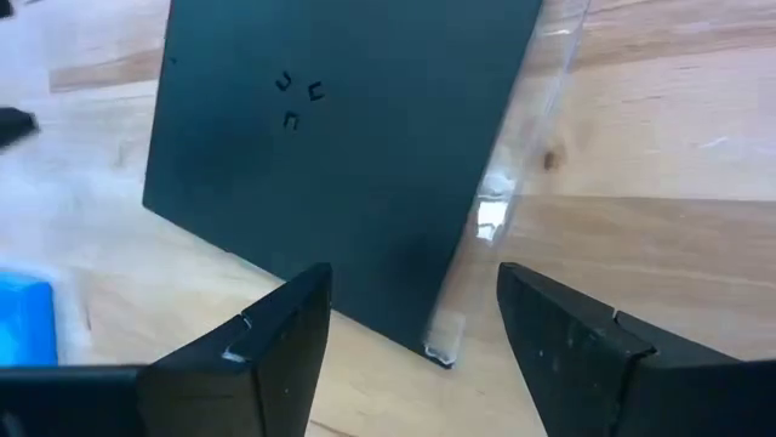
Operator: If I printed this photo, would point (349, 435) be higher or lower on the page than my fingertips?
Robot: Lower
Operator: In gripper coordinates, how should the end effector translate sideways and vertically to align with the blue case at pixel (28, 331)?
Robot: 21.0 cm left, 8.0 cm down
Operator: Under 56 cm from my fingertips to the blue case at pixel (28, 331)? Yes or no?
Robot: Yes
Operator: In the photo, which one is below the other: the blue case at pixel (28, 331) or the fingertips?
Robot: The blue case at pixel (28, 331)
